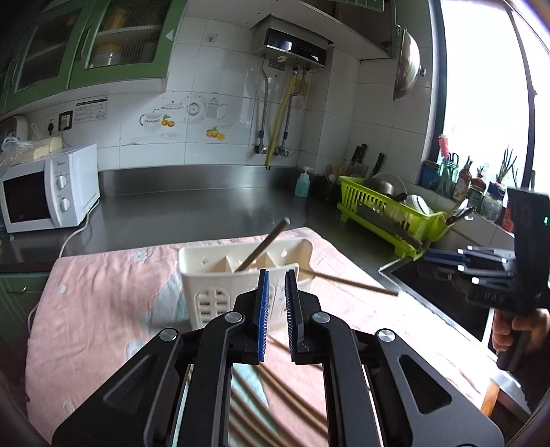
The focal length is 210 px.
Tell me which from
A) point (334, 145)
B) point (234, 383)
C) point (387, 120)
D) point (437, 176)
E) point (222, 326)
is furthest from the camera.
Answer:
point (334, 145)

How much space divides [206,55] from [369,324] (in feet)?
3.79

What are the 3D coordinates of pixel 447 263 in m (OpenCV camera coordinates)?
(0.171, 0.041, 0.160)

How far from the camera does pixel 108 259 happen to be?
381 millimetres

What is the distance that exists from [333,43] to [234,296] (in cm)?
120.7

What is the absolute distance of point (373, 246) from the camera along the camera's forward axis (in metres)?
0.70

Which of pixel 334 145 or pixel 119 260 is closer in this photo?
pixel 119 260

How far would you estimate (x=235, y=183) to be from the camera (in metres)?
1.08

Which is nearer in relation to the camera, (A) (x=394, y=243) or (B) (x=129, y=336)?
(B) (x=129, y=336)

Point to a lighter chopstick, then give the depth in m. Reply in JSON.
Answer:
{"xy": [347, 282], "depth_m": 0.466}

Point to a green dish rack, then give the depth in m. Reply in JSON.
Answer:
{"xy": [385, 210], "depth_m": 0.685}

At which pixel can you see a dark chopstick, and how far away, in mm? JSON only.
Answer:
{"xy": [266, 242], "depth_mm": 212}

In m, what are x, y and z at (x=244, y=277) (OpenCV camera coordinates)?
(-0.037, 0.064, 0.238)

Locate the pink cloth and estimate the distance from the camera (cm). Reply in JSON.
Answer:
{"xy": [103, 303], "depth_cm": 27.2}

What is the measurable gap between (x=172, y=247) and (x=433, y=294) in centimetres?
73.3

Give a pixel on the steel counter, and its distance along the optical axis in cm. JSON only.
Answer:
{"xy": [193, 213], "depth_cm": 72.2}

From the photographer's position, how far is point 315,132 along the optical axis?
1071 mm

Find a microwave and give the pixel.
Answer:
[45, 189]

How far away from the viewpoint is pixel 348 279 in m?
0.48

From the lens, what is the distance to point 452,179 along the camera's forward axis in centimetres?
71.1

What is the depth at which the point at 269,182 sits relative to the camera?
1176 millimetres

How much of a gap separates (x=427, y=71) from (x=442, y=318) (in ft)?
3.46

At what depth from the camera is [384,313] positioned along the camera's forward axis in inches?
14.82
